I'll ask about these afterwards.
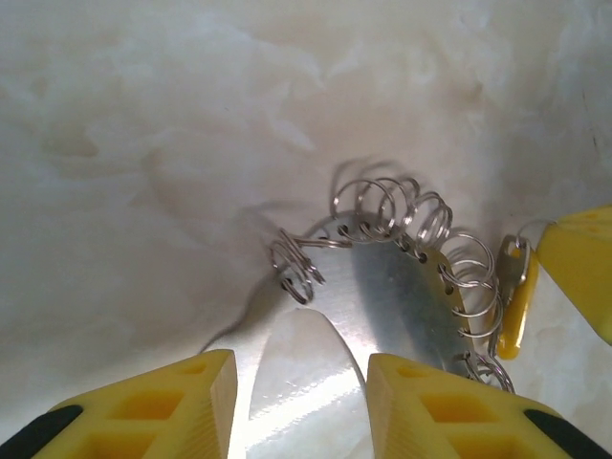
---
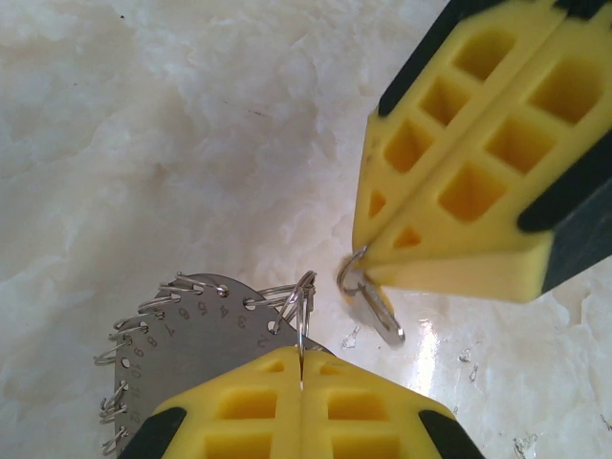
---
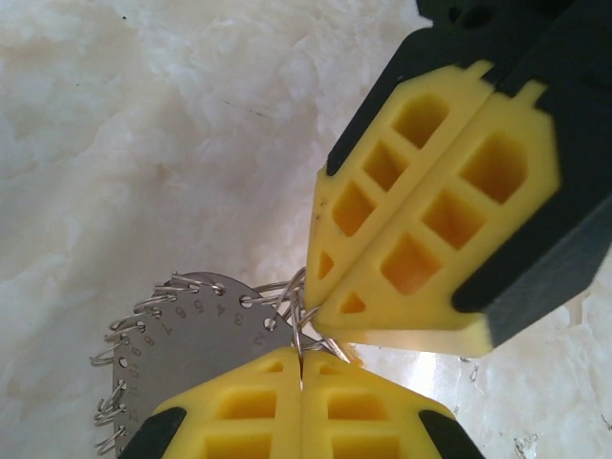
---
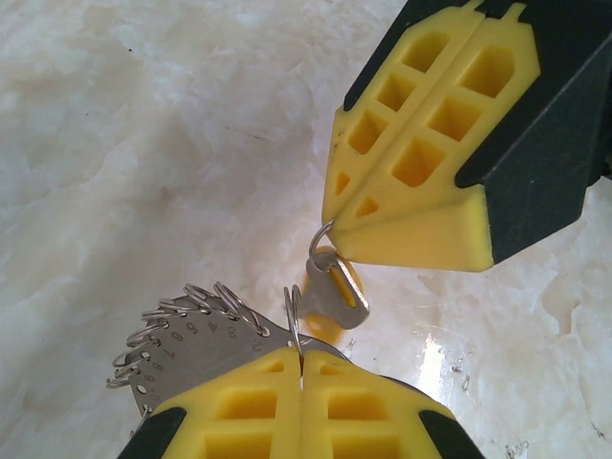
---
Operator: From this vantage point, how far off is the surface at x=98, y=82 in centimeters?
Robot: 27.9 centimetres
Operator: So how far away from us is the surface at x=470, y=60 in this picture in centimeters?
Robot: 8.2 centimetres
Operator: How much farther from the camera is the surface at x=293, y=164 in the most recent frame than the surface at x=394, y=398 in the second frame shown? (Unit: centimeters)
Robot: 21.0 centimetres
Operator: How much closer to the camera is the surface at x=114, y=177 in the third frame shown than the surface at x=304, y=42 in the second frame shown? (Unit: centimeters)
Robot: 7.9 centimetres
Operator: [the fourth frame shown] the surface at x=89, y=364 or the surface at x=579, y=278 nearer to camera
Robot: The surface at x=89, y=364
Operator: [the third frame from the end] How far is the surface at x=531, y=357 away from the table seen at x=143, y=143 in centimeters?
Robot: 27.8 centimetres
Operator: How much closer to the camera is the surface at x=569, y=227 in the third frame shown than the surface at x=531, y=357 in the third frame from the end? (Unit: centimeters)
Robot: 17.6 centimetres
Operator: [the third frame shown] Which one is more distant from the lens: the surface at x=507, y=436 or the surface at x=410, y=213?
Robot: The surface at x=507, y=436
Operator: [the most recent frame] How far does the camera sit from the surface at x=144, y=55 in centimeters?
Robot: 29.9 centimetres
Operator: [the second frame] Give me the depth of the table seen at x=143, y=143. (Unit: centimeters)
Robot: 23.9 centimetres
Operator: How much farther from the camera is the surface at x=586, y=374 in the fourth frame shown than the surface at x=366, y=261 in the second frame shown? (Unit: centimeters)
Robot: 15.8 centimetres
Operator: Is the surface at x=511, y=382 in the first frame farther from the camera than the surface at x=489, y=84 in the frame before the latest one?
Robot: Yep
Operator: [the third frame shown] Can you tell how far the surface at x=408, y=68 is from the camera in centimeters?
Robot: 8.0 centimetres
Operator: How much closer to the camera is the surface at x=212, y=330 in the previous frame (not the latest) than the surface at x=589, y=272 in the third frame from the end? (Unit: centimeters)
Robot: 15.5 centimetres
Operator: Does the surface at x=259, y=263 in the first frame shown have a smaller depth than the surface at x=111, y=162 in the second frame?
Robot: Yep
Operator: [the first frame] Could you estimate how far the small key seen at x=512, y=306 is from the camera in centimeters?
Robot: 16.0 centimetres
